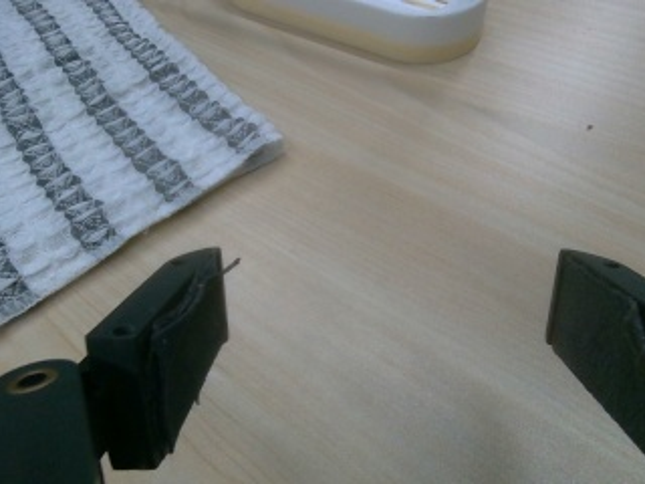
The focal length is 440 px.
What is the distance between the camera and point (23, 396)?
0.194 ft

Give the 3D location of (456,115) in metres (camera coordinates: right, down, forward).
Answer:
(0.062, -0.058, 0.200)

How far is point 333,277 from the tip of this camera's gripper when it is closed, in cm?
4.6

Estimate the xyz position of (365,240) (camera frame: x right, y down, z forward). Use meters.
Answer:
(0.016, 0.000, 0.164)

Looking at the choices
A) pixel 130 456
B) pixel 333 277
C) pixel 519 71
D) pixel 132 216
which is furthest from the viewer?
pixel 519 71

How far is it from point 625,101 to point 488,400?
0.160 metres

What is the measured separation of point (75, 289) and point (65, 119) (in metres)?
0.105

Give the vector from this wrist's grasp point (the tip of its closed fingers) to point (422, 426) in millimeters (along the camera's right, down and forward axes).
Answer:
(14, 47, 13)

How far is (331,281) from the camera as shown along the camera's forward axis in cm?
15.6

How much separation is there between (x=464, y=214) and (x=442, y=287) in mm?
34

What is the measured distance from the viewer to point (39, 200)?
193 mm

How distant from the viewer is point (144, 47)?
10.13 inches

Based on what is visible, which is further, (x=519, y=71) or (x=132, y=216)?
(x=519, y=71)

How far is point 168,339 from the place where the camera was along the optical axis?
0.070m

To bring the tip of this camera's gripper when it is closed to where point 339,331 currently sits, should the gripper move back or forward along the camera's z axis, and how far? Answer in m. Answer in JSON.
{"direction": "forward", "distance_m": 0.033}

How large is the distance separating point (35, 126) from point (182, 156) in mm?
84

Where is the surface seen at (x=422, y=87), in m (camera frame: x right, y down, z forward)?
(0.050, -0.076, 0.214)

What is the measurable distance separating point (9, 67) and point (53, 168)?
0.101 metres

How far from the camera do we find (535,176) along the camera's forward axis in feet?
0.571

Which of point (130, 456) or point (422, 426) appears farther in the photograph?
point (422, 426)

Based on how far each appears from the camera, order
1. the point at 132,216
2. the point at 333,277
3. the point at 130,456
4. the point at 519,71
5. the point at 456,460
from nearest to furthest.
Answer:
the point at 130,456 < the point at 456,460 < the point at 333,277 < the point at 132,216 < the point at 519,71

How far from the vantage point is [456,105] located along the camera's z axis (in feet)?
0.668

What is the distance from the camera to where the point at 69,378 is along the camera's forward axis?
0.062 meters

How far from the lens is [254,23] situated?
0.867 feet

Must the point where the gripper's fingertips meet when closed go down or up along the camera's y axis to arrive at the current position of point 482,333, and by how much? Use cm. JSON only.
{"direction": "down", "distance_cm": 2.3}

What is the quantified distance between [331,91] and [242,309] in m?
0.122

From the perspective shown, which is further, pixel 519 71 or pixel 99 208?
pixel 519 71
